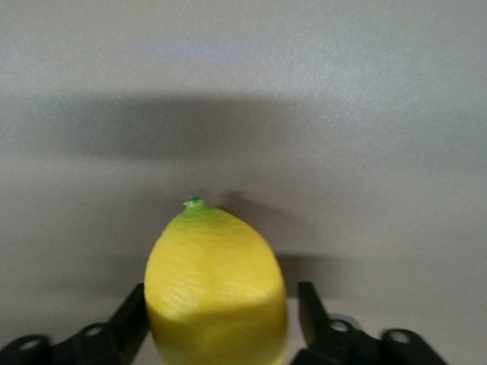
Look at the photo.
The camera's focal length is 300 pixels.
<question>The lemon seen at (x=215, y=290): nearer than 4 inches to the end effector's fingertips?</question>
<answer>Yes</answer>
